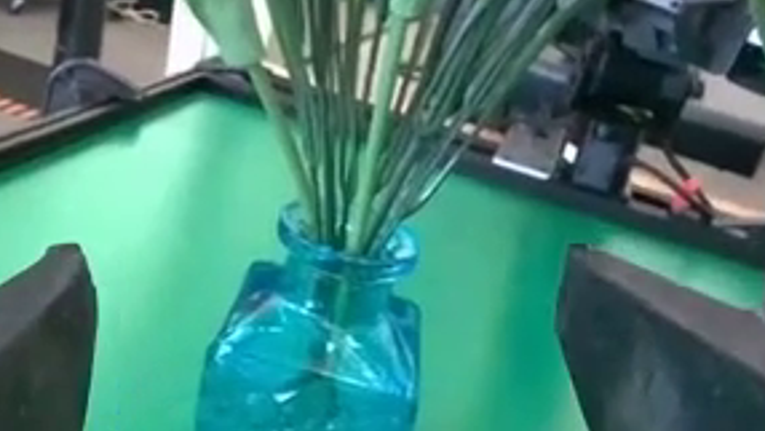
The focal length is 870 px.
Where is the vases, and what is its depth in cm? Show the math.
Pixel: (316, 287)
Edges: (204, 375), (413, 422)
Apparent span = sqrt((413 - 204)**2 + (422 - 375)**2) = 214 px
Physical span ~ 6.7 cm
Depth = focal length * physical span / apparent span = 870 * 6.7 / 214 = 27.2 cm
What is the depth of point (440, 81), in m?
0.265
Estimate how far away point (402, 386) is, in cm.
26.9
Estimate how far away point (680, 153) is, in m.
0.967
